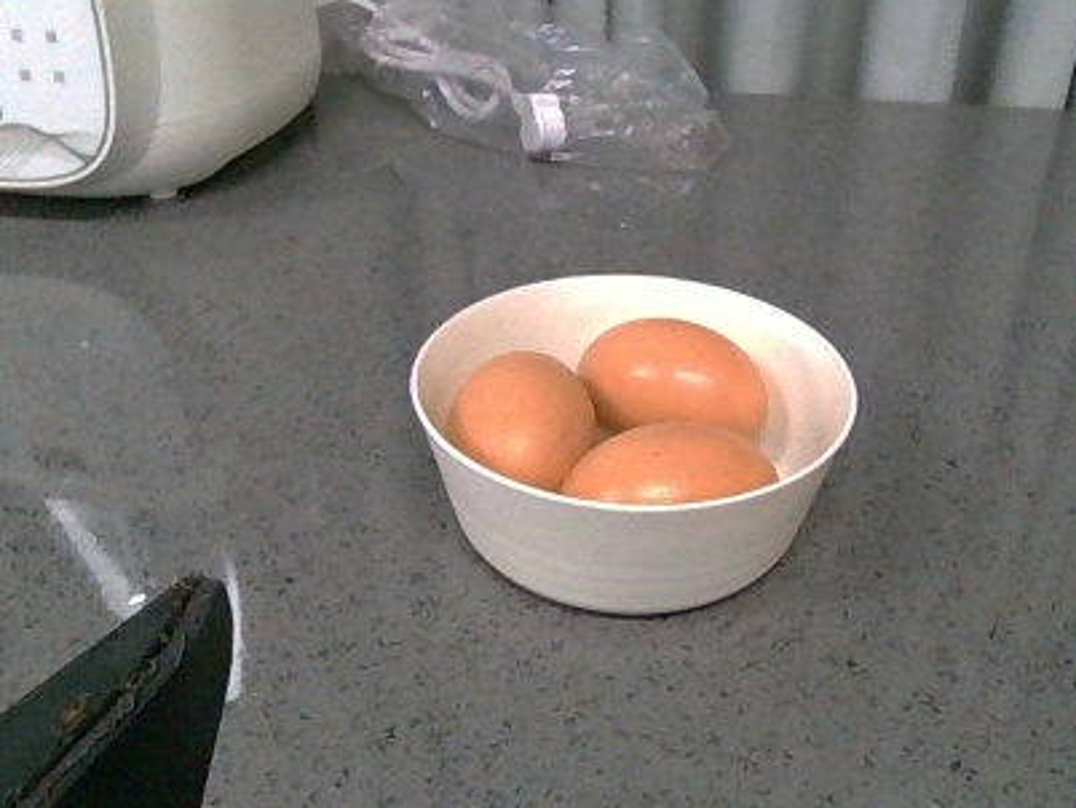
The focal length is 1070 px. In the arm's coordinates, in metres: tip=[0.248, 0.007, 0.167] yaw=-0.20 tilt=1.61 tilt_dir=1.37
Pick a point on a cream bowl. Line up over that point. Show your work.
Cream bowl: at (635, 536)
Where the gripper would land: below the picture
Gap right in the picture: about 0.008 m
Gap up in the picture: about 0.119 m
Picture right, in the arm's axes = (cos(yaw), sin(yaw)) = (cos(-0.20), sin(-0.20)) = (0.980, -0.199)
Picture up, in the arm's axes = (-sin(yaw), cos(yaw)) = (0.199, 0.980)
Move = gap right * picture right + gap up * picture up = 0.008 * (0.980, -0.199) + 0.119 * (0.199, 0.980) = (0.032, 0.115) m
Target = tip + move = (0.248, 0.007) + (0.032, 0.115) = (0.280, 0.122) m
Distance to move = sqrt(0.032^2 + 0.115^2) = 0.119 m
Lined up to begin with (within 0.02 m)? 0.119 >= 0.02, so no
